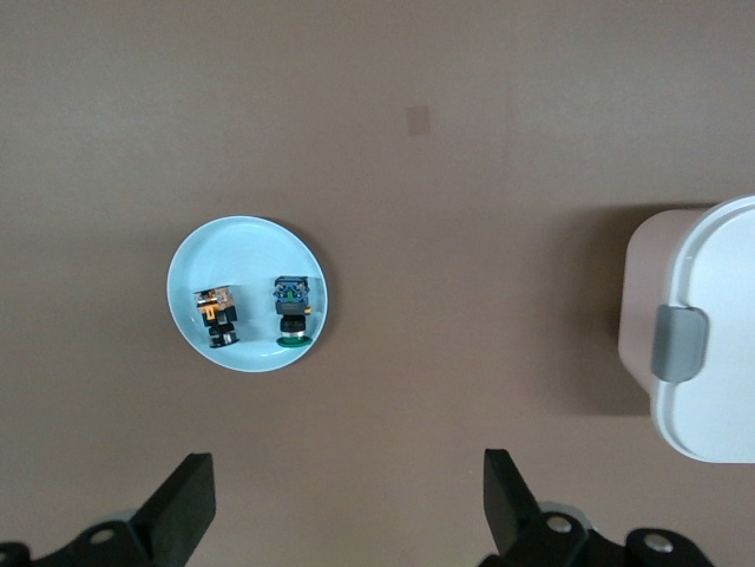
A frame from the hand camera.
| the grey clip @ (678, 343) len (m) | 0.067 |
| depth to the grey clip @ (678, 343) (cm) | 37.2 |
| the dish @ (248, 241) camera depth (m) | 0.521 |
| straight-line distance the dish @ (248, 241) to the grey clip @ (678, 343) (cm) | 43.4 |
